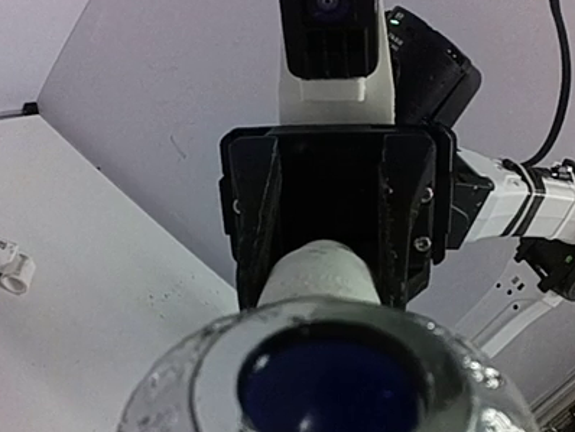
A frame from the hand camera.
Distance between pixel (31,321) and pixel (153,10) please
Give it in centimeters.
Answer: ~52.8cm
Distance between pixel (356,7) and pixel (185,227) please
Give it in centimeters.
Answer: ~67.6cm
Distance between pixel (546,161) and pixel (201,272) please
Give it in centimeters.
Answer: ~54.5cm
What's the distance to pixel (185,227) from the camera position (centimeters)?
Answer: ~80.9cm
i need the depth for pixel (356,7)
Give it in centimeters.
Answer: ~16.8cm
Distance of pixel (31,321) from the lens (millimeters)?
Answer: ~474mm
